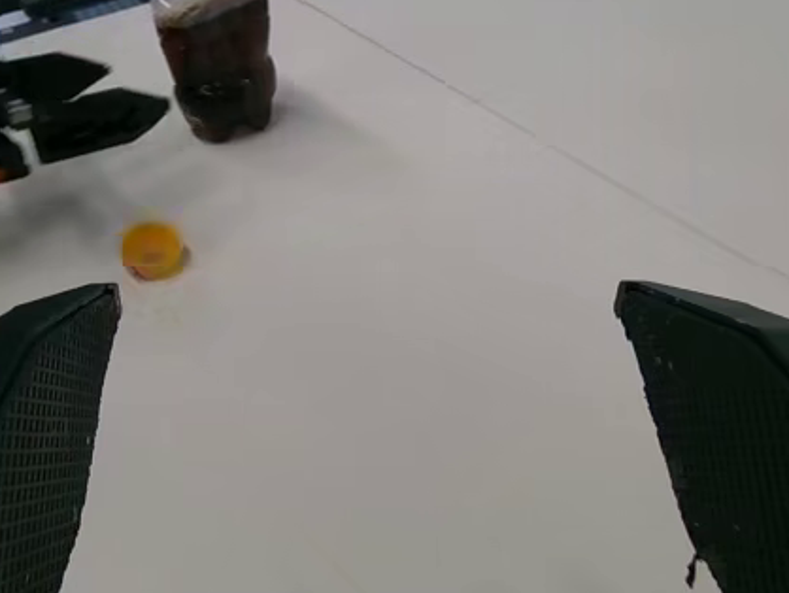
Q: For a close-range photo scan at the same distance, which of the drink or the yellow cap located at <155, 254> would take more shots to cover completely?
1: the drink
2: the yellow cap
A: 1
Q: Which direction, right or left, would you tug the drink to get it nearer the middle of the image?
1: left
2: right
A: 2
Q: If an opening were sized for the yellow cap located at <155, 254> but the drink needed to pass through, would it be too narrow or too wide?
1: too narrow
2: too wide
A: 1
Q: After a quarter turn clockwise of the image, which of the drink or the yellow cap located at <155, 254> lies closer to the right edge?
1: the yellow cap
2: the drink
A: 2
